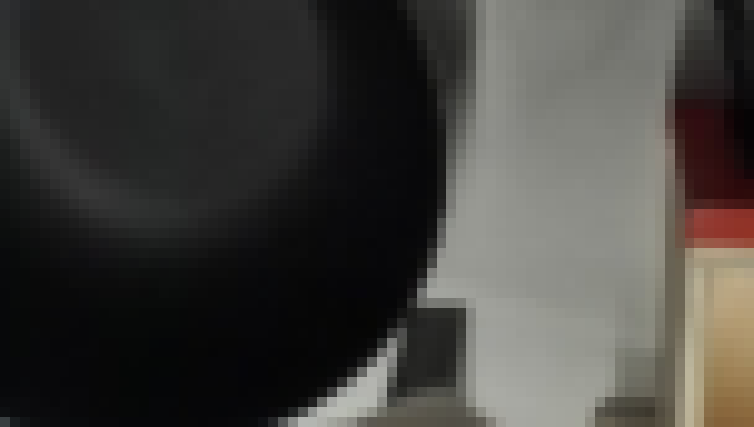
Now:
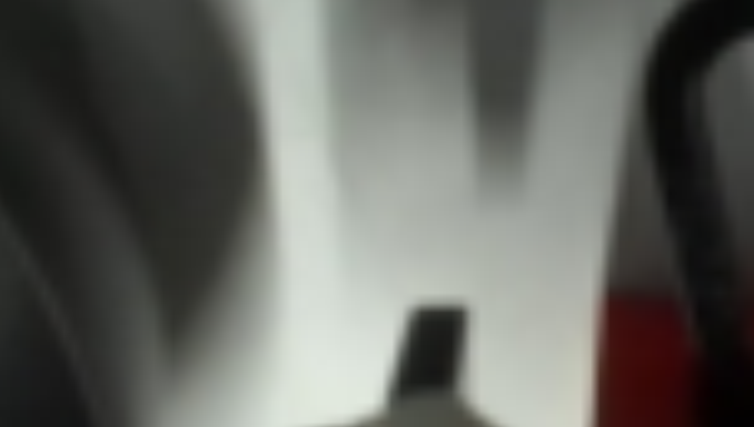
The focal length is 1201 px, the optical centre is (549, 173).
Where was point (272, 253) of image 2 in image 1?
[472, 98]
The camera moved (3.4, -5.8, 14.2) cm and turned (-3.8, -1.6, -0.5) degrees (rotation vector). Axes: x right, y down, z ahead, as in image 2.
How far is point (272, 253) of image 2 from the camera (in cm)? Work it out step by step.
Match in image 1: (472, 98)
Lens distortion: small
Without the rotation = (472, 98) rotated by (3.8, 1.6, 0.5) degrees = (506, 17)
Disparity in y = 17 − 253 = -236 px
Pixels from centre = 17 − 173 = -156 px
Depth = (focal length × move down − pixels from centre × move ahead) ÷ disparity = (1201 × (-5.8) − (-156) × 14.2) ÷ (-236) = (-6965.8 − (-2215.2)) ÷ (-236) = -4750.6 ÷ (-236) = 20.1 cm
